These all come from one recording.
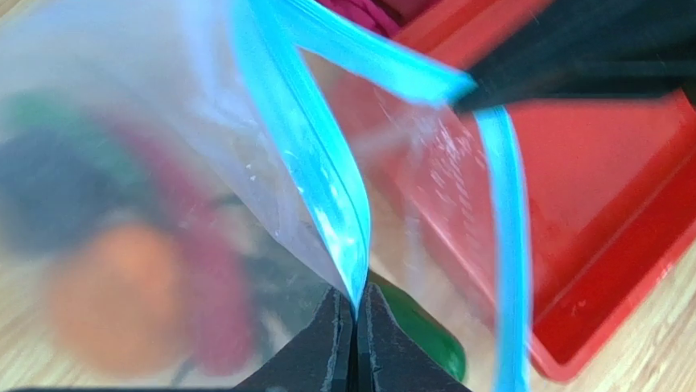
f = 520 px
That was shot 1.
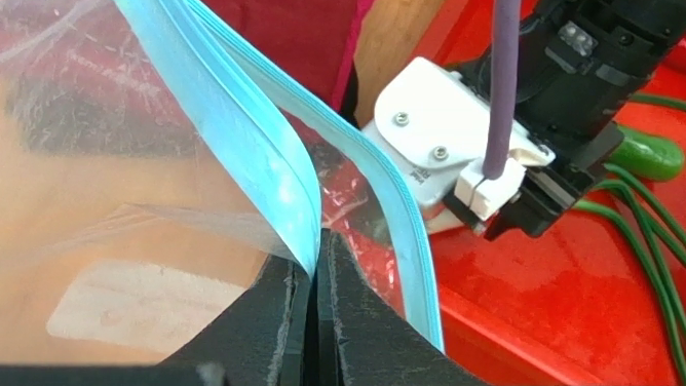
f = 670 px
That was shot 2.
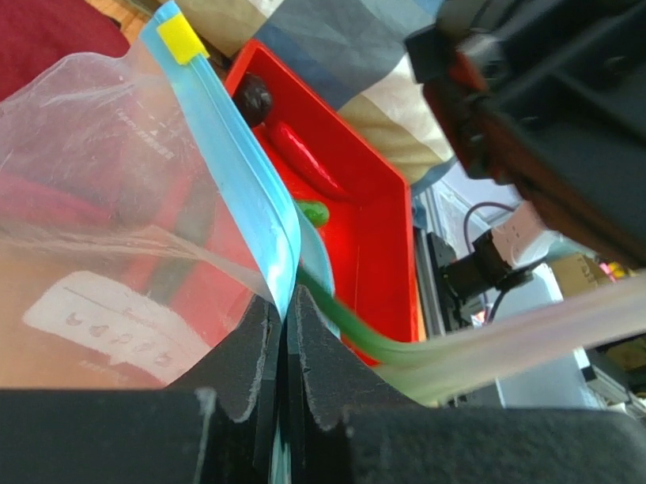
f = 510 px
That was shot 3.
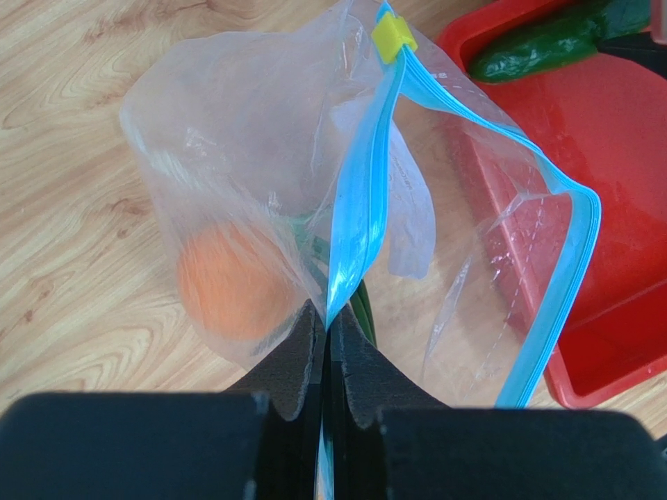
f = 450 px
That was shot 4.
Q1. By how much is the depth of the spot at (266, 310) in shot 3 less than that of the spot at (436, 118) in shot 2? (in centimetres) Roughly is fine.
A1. 14 centimeters.

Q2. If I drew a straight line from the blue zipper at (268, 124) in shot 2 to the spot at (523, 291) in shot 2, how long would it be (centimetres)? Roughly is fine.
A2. 33 centimeters.

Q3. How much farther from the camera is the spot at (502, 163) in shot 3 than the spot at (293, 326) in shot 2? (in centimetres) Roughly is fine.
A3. 9 centimeters.

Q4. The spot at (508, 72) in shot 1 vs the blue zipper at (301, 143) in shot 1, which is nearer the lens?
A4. The blue zipper at (301, 143) in shot 1.

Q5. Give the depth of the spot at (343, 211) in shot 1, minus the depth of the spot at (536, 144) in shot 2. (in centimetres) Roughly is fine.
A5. -16 centimeters.

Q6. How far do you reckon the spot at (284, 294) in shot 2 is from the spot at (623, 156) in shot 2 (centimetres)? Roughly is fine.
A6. 43 centimeters.

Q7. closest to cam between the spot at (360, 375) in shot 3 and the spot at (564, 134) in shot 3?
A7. The spot at (360, 375) in shot 3.

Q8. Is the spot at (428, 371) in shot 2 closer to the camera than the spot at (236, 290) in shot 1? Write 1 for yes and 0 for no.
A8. 1

